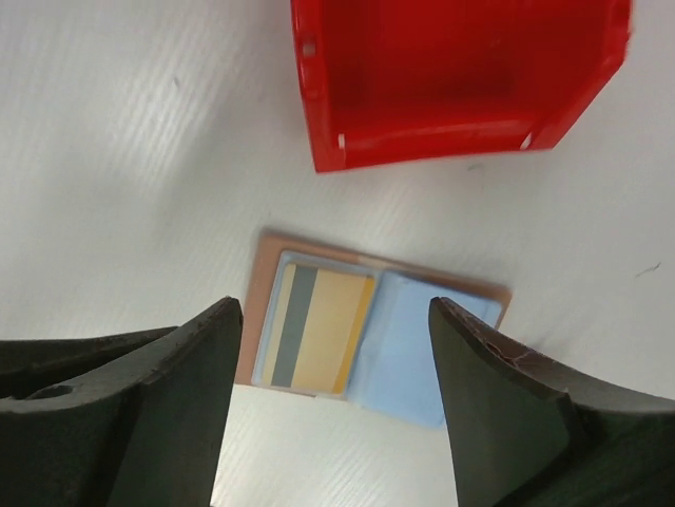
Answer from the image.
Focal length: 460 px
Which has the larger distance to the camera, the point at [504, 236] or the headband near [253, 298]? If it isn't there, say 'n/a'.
n/a
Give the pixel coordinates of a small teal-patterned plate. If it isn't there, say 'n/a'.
n/a
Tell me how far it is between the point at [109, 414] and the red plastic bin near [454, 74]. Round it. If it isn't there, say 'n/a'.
23 cm
